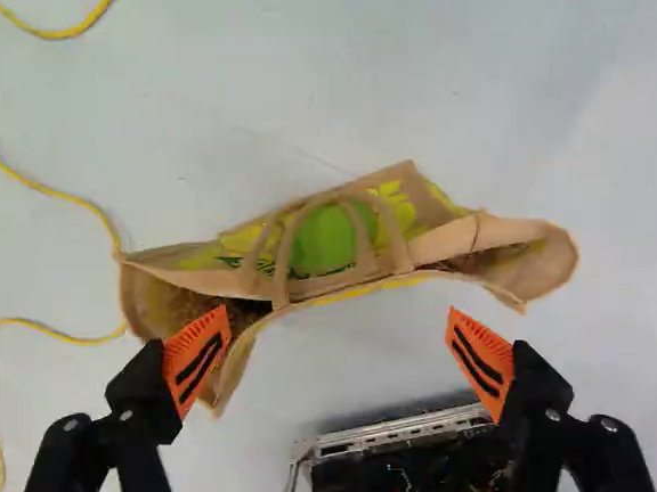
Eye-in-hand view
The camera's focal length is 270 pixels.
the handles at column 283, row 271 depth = 325mm
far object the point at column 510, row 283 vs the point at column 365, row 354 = The point at column 365, row 354
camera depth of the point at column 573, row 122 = 481mm
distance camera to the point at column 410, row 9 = 467mm
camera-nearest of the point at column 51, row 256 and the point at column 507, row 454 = The point at column 507, row 454
